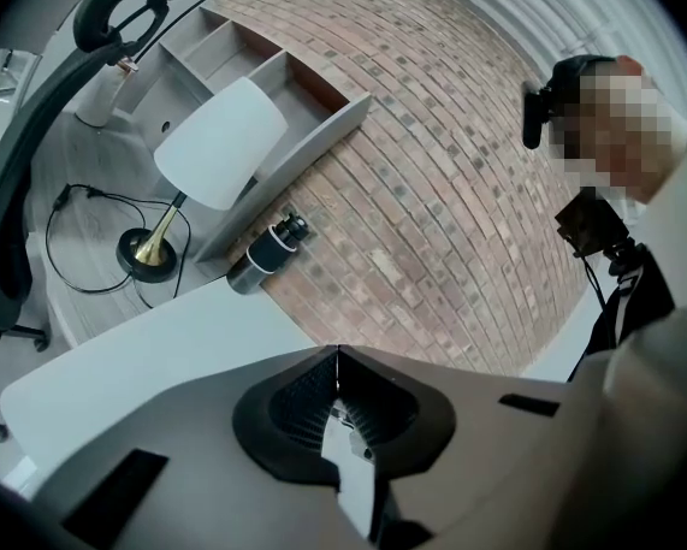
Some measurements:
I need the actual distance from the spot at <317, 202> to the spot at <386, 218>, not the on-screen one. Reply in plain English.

Roughly 20.3 cm in a straight line.

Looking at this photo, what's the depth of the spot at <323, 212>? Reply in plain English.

49.0 cm from the camera.

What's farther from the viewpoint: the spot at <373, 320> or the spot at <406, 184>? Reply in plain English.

The spot at <373, 320> is the farther one.

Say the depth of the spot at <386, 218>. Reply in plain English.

It's about 49.6 cm away.

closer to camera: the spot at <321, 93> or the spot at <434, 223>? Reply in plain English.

The spot at <321, 93> is in front.

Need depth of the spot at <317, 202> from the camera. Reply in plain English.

48.3 cm from the camera.

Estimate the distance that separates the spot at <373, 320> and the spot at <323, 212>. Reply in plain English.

My estimate is 36.6 cm.

